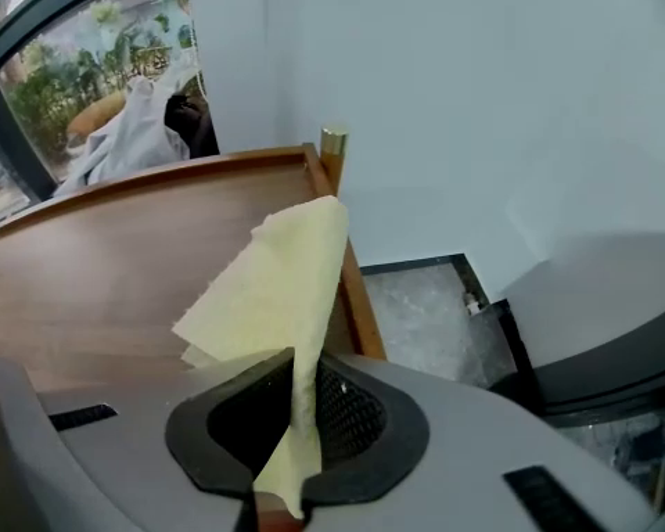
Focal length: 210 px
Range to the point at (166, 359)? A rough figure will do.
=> Roughly 10 cm.
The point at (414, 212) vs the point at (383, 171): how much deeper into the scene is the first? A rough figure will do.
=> The point at (414, 212) sits 16 cm further back.
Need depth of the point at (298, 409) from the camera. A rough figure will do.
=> About 10 cm.
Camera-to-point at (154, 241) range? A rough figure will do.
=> About 13 cm.
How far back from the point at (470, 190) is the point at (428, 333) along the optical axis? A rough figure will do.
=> 28 cm behind.
